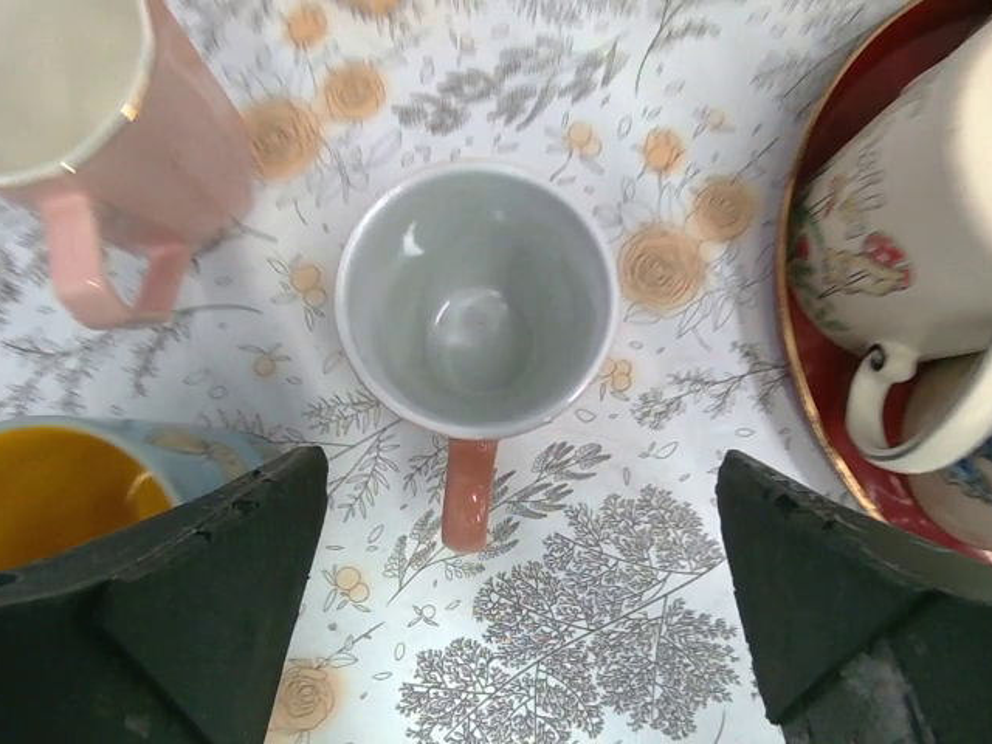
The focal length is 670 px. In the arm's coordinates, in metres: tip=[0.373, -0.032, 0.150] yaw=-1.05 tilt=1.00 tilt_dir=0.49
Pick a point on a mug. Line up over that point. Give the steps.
Mug: at (51, 101)
Spot straight below the gripper: (508, 463)
Gap right in the image: about -0.148 m
Gap up in the image: about 0.115 m
Image right, in the arm's axes = (cos(yaw), sin(yaw)) = (cos(-1.05), sin(-1.05)) = (0.498, -0.867)
Image up, in the arm's axes = (-sin(yaw), cos(yaw)) = (0.867, 0.498)
Move = gap right * image right + gap up * image up = -0.148 * (0.498, -0.867) + 0.115 * (0.867, 0.498) = (0.026, 0.186) m
Target = tip + move = (0.373, -0.032) + (0.026, 0.186) = (0.399, 0.154) m
Length of the move = sqrt(0.026^2 + 0.186^2) = 0.188 m
Lined up before moving (within 0.02 m)? 0.188 >= 0.02, so no
